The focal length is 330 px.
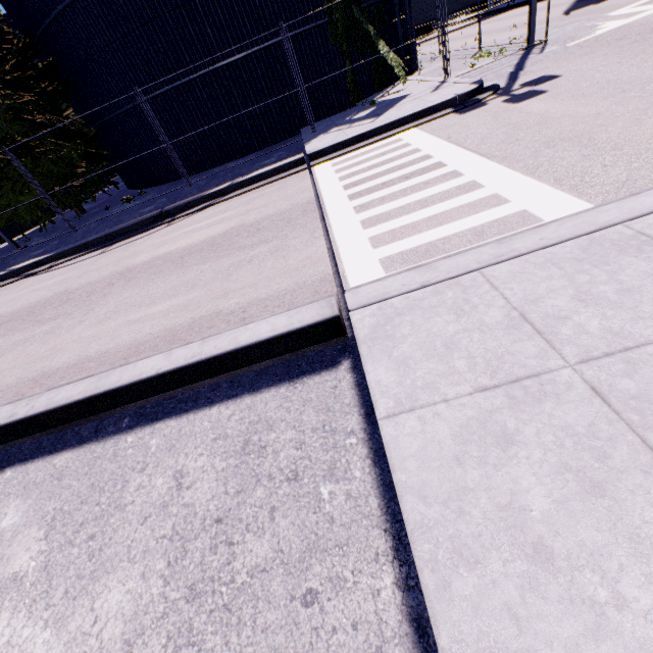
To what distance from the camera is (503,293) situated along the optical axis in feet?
8.83

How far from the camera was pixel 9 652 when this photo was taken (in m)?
2.26

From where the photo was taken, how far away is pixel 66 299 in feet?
23.6

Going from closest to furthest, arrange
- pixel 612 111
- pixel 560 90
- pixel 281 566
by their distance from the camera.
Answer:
pixel 281 566 < pixel 612 111 < pixel 560 90

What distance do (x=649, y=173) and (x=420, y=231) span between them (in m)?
2.56

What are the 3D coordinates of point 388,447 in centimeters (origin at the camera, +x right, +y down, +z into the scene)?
(38, 75, 202)

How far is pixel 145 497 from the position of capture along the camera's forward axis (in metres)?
2.88

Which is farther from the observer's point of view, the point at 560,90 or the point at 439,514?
the point at 560,90

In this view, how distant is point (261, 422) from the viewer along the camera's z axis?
310 centimetres

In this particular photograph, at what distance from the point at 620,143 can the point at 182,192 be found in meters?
12.2

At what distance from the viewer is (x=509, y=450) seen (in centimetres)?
179

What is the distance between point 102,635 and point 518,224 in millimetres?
5205

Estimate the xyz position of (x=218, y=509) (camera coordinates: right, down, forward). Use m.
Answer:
(-0.85, 1.45, 2.58)

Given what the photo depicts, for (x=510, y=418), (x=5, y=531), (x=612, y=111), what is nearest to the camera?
(x=510, y=418)

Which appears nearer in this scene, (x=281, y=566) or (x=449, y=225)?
(x=281, y=566)

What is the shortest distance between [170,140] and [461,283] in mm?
14854

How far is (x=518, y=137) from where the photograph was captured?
5.86 metres

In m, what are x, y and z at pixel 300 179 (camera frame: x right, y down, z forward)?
(-0.68, -3.84, 8.51)

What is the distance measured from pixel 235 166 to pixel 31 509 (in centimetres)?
1215

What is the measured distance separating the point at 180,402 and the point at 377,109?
11.5 metres

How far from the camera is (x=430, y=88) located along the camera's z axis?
10.9m

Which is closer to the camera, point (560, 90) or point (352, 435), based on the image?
point (352, 435)

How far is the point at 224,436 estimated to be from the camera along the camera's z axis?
10.2 ft
